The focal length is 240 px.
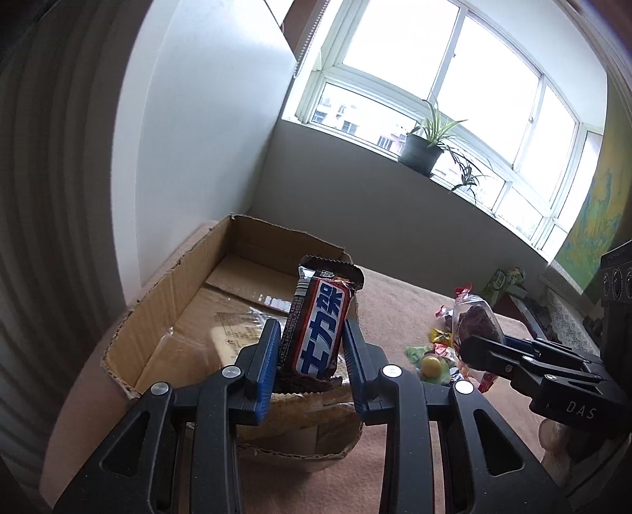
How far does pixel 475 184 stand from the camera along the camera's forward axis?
578mm

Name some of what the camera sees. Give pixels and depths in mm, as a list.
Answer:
- brown chocolate bar (318, 328): 113 mm
- open cardboard box (158, 301): 170 mm

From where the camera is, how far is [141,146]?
15.8cm

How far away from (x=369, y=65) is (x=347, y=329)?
161.5 centimetres

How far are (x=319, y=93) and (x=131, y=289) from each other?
1.473 m

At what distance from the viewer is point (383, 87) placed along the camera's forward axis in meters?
1.165

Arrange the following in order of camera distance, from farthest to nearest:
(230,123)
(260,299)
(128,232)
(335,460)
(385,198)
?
(385,198) > (230,123) > (260,299) > (128,232) > (335,460)

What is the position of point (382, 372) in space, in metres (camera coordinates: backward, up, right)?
(-0.075, -0.038, 0.024)

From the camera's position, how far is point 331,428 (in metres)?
0.153

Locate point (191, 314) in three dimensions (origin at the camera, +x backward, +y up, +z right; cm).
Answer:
(-22.6, -5.3, -12.4)

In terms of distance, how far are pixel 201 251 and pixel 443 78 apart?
173.7 cm

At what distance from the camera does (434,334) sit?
0.334 m

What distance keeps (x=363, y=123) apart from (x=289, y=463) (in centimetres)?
162.1

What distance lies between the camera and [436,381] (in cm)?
25.0

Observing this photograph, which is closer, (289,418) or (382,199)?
(289,418)

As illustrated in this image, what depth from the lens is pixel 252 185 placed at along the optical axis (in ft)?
2.311

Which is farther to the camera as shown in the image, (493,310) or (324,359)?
(493,310)

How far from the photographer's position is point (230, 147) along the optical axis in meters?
0.402
